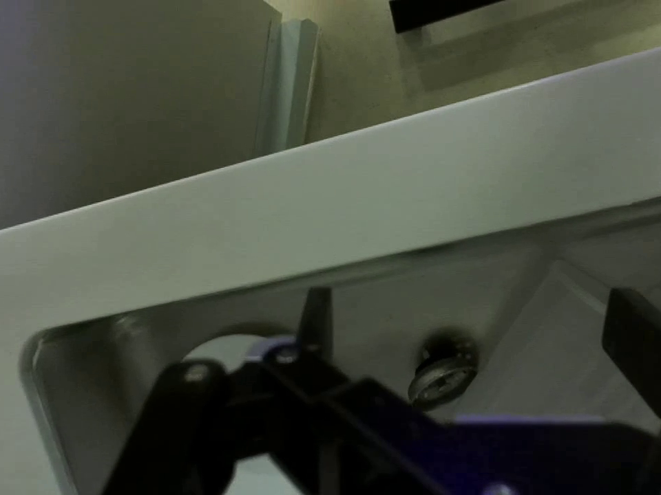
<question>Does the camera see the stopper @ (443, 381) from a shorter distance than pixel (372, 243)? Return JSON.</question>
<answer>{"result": false}</answer>
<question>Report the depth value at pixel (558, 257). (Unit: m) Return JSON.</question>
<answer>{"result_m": 0.493}</answer>
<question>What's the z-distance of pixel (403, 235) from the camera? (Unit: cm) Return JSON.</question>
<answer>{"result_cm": 38.7}</answer>
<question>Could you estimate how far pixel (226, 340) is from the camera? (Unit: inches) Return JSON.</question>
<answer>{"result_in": 22.9}</answer>
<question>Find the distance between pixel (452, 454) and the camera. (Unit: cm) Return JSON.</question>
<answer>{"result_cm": 7.5}</answer>
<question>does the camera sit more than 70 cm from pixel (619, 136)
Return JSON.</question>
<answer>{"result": false}</answer>
